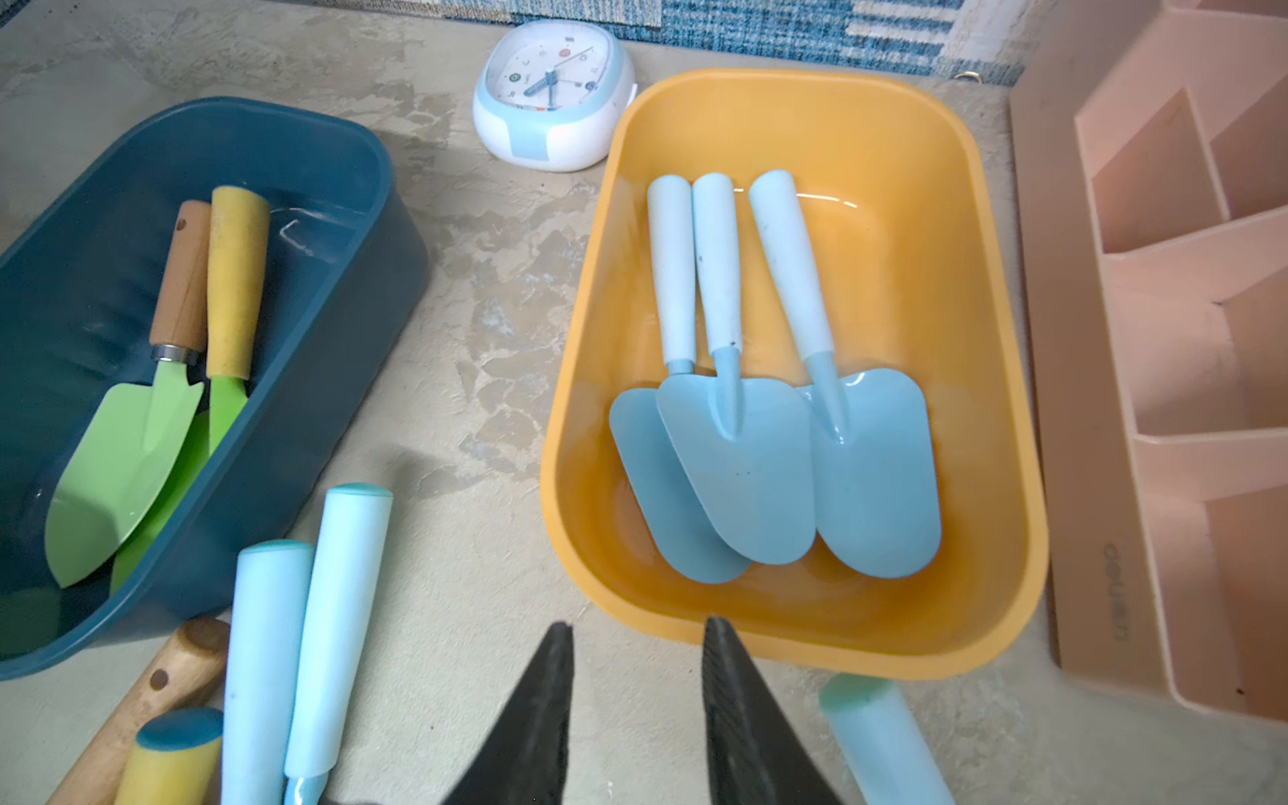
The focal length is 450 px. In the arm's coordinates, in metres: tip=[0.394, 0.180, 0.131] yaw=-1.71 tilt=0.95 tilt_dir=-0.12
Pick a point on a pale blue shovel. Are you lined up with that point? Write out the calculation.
Pale blue shovel: pixel (874, 451)
Going straight down, the gripper lands at: (643, 657)
Error right in the picture ≈ 0.101 m
Error up in the picture ≈ 0.076 m
Picture right, in the arm's axes = (cos(yaw), sin(yaw)) = (cos(-1.71), sin(-1.71)) = (-0.139, -0.990)
Picture up, in the arm's axes = (-sin(yaw), cos(yaw)) = (0.990, -0.139)
Move = error right × picture right + error up × picture up = 0.101 × (-0.139, -0.990) + 0.076 × (0.990, -0.139) = (0.061, -0.111) m
Goal = tip + move = (0.394, 0.180) + (0.061, -0.111) = (0.455, 0.069) m
Length of the move = √(0.061² + (-0.111)²) = 0.127 m
Lined up (within 0.02 m)? 0.127 ≥ 0.02, so no
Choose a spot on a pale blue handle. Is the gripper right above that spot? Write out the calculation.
Pale blue handle: pixel (668, 191)
Going straight down, the gripper lands at: (643, 657)
Error right in the picture ≈ 0.014 m
Error up in the picture ≈ 0.213 m
Picture right, in the arm's axes = (cos(yaw), sin(yaw)) = (cos(-1.71), sin(-1.71)) = (-0.139, -0.990)
Picture up, in the arm's axes = (-sin(yaw), cos(yaw)) = (0.990, -0.139)
Move = error right × picture right + error up × picture up = 0.014 × (-0.139, -0.990) + 0.213 × (0.990, -0.139) = (0.209, -0.043) m
Goal = tip + move = (0.394, 0.180) + (0.209, -0.043) = (0.603, 0.137) m
Length of the move = √(0.209² + (-0.043)²) = 0.213 m
Lined up (within 0.02 m)? 0.213 ≥ 0.02, so no
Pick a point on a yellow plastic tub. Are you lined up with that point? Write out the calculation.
Yellow plastic tub: pixel (879, 152)
Going straight down, the gripper lands at: (643, 657)
Error right in the picture ≈ 0.127 m
Error up in the picture ≈ 0.226 m
Picture right, in the arm's axes = (cos(yaw), sin(yaw)) = (cos(-1.71), sin(-1.71)) = (-0.139, -0.990)
Picture up, in the arm's axes = (-sin(yaw), cos(yaw)) = (0.990, -0.139)
Move = error right × picture right + error up × picture up = 0.127 × (-0.139, -0.990) + 0.226 × (0.990, -0.139) = (0.206, -0.157) m
Goal = tip + move = (0.394, 0.180) + (0.206, -0.157) = (0.600, 0.023) m
Length of the move = √(0.206² + (-0.157)²) = 0.259 m
Lined up (within 0.02 m)? 0.259 ≥ 0.02, so no
